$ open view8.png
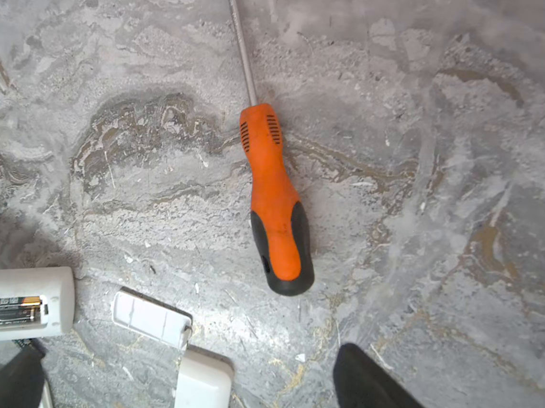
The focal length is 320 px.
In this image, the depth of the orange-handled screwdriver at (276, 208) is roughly 18.0 centimetres.
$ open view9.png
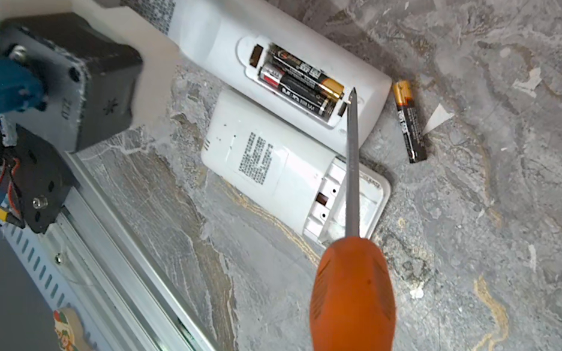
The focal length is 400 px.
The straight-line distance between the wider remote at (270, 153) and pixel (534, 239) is 15.5 centimetres.
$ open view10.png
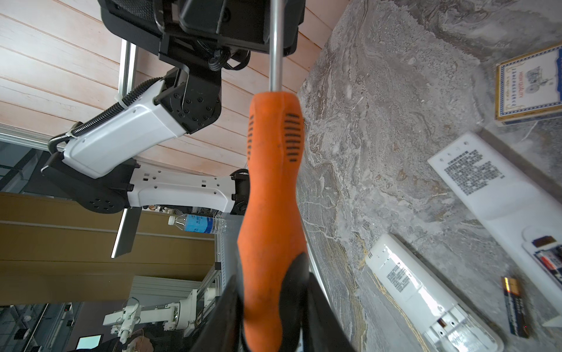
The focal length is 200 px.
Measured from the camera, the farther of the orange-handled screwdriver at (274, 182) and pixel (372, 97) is pixel (372, 97).
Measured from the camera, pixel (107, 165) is 29.2 centimetres away.
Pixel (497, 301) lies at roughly 18.3 centimetres from the camera.
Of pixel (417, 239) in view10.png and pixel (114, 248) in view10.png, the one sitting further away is pixel (114, 248) in view10.png.
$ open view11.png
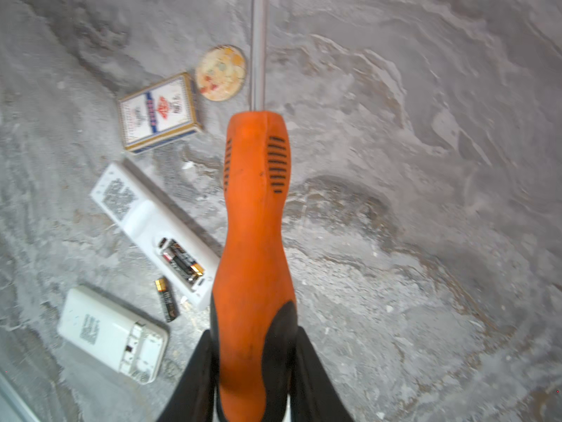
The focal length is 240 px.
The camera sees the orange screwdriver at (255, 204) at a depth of 7.0 centimetres.
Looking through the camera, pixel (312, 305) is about 23.3 centimetres away.
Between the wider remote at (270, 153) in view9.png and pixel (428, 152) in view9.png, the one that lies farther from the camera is the wider remote at (270, 153) in view9.png.
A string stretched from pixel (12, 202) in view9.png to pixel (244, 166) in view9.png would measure 27.3 centimetres.
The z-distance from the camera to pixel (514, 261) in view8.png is 20.6 centimetres.
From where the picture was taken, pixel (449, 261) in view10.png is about 21.7 centimetres away.
